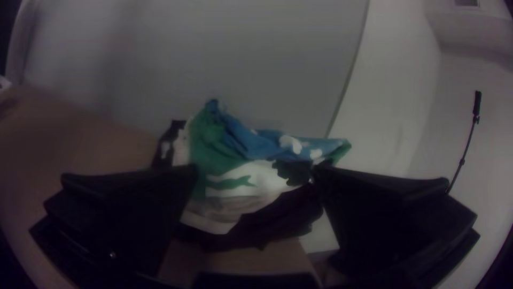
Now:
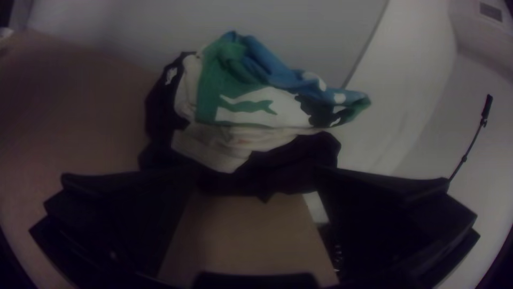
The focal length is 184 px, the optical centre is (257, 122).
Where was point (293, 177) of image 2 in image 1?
[282, 227]
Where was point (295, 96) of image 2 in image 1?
[272, 163]
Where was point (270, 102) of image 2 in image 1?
[249, 177]
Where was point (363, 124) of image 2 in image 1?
[358, 151]
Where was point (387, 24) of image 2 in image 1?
[366, 50]
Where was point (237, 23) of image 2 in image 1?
[222, 79]
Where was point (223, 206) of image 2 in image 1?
[224, 258]
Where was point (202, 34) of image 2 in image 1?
[190, 93]
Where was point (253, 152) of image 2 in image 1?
[242, 215]
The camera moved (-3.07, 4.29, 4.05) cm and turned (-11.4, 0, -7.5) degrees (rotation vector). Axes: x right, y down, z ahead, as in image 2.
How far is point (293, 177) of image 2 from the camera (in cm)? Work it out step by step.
In image 1: (282, 227)
Lens distortion: too large to triangulate
Depth by eye ≈ 25.9 cm
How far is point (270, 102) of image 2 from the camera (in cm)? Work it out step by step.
In image 1: (249, 177)
Lens distortion: small
Without the rotation = (249, 177) rotated by (11.4, 0, 7.5) degrees = (245, 138)
Disparity in y = 138 - 102 = 36 px
Pixels from centre = 138 - 122 = 16 px
Depth = (focal length * move down - pixels from centre * move ahead) / disparity = (184 * 4.29 - 16 * 4.05) / 36 = (789.36 - 64.8) / 36 = 724.56 / 36 = 20.1 cm
